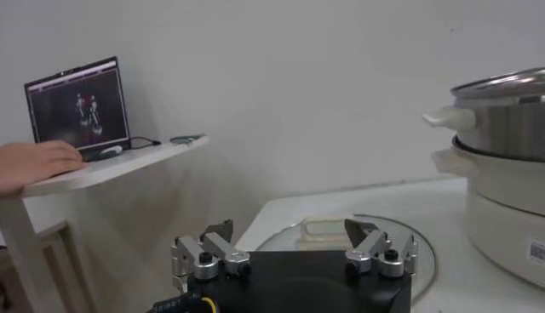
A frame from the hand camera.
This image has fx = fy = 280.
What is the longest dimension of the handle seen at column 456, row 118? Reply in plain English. My estimate is 0.061 metres.
